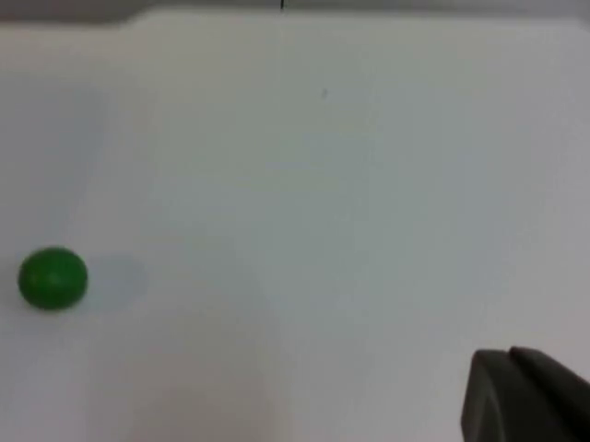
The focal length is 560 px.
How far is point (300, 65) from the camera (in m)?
0.552
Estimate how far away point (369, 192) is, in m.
0.473
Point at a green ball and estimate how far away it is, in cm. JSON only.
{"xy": [53, 273], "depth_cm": 36.6}
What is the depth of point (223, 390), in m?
0.373
